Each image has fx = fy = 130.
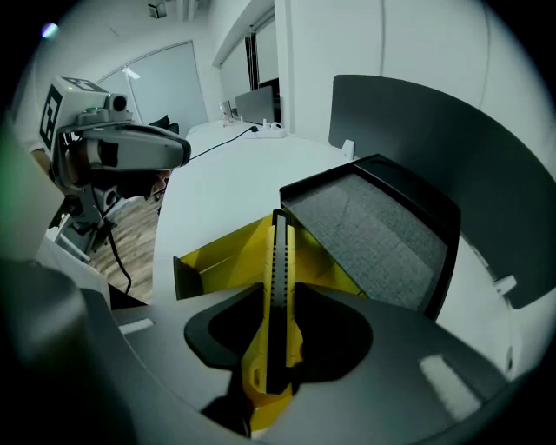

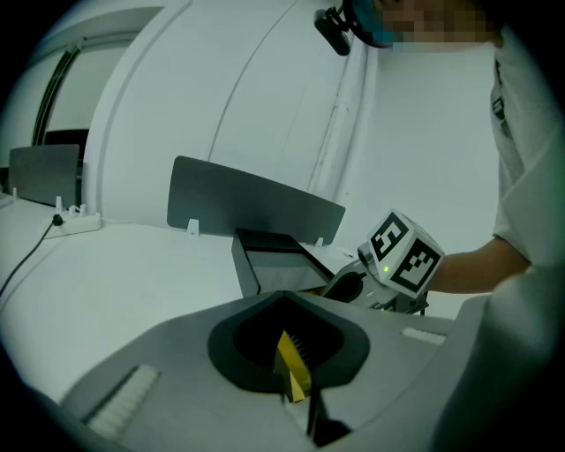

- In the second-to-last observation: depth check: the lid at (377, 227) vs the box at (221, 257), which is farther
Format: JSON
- {"value": "box"}
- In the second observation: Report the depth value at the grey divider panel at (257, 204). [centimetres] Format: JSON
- {"value_cm": 48.7}
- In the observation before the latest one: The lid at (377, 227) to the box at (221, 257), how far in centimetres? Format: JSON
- {"value_cm": 20.5}
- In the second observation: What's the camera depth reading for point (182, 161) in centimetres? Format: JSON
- {"value_cm": 32.7}
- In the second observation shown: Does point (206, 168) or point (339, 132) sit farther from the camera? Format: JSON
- {"value": "point (339, 132)"}
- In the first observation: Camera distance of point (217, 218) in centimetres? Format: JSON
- {"value_cm": 24.0}
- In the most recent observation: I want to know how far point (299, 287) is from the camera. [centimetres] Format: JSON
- {"value_cm": 24.7}
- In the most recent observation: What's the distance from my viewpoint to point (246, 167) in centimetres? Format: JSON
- {"value_cm": 53.9}
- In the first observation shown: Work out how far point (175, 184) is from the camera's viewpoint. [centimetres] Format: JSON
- {"value_cm": 35.5}
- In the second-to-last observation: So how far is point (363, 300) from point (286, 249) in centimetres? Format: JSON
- {"value_cm": 8.0}
